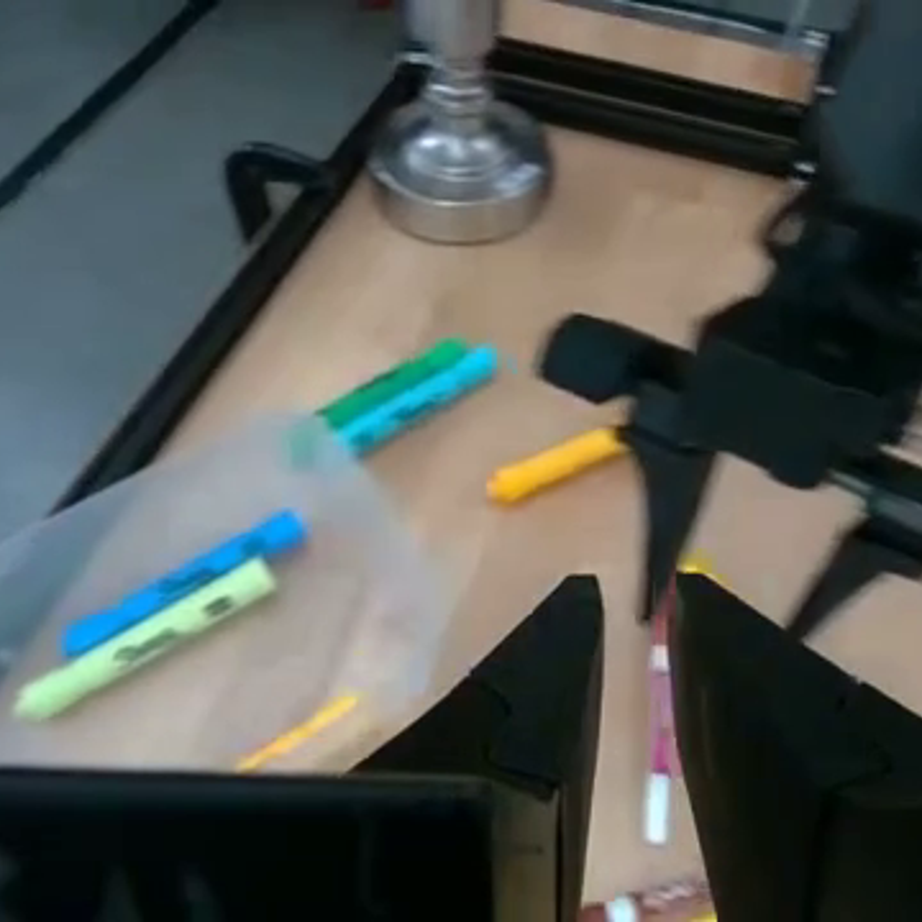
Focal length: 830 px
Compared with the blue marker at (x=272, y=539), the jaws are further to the right in the image.
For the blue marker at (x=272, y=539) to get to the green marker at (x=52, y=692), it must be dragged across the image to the left.
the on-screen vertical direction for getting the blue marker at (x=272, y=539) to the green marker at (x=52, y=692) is down
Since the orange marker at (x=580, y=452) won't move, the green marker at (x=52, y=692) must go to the right in the image to meet it.
